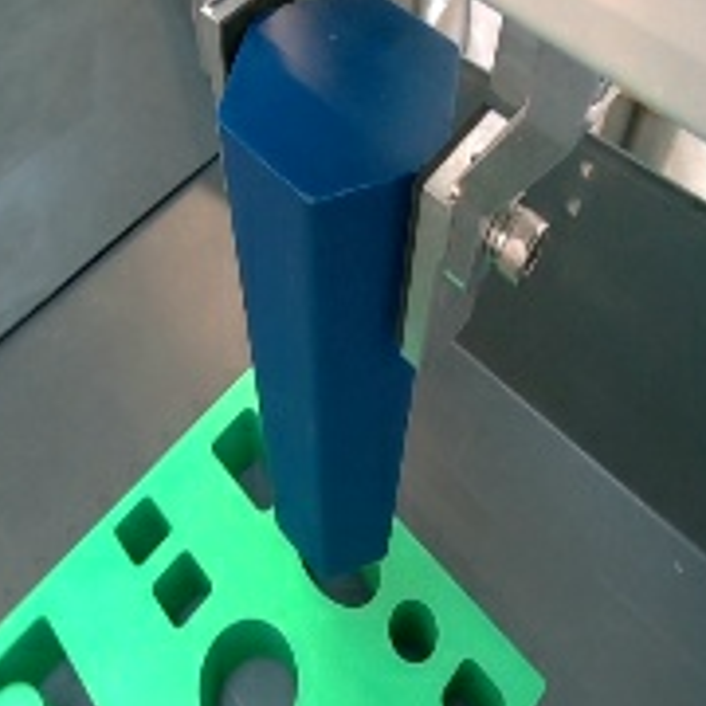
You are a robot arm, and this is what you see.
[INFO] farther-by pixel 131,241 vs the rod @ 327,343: 40.0 cm
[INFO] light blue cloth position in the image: can't see any light blue cloth
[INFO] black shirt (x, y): not found
